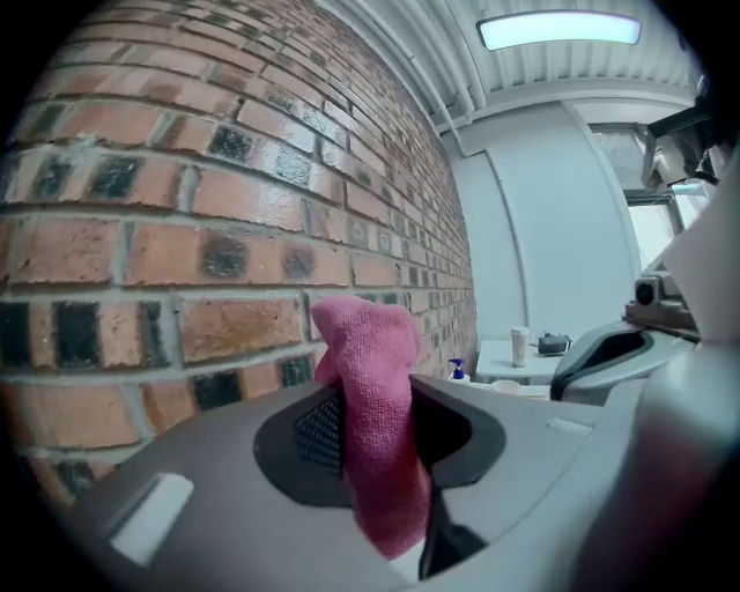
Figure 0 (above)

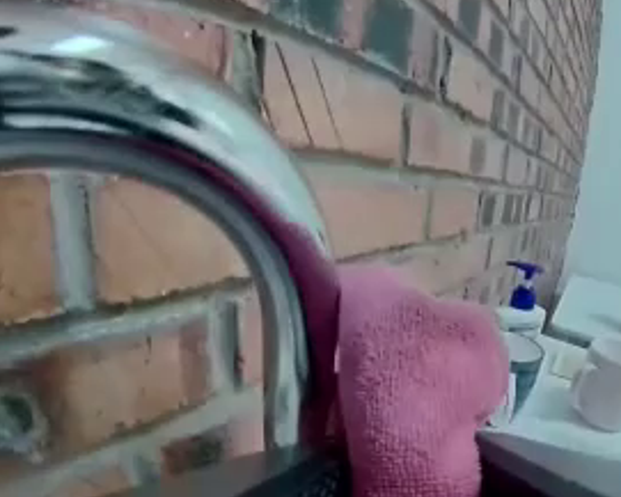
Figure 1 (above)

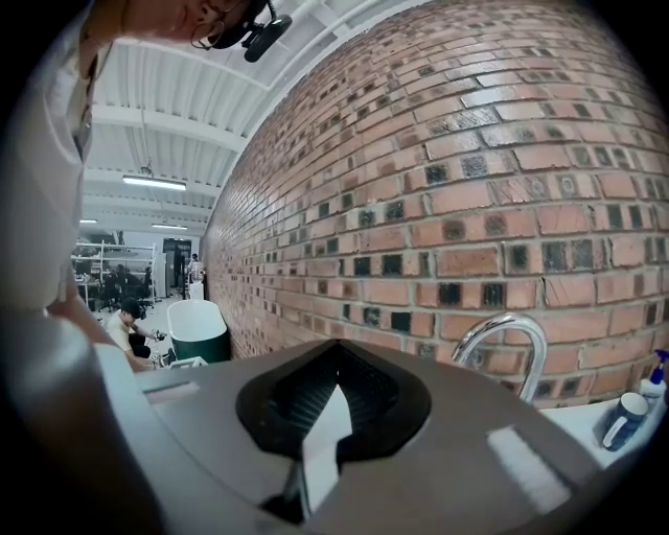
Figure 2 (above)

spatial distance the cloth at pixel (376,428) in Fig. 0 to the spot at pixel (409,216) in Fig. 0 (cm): 45
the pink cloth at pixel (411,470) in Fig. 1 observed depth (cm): 7
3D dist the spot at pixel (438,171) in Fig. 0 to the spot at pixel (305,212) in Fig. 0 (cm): 97
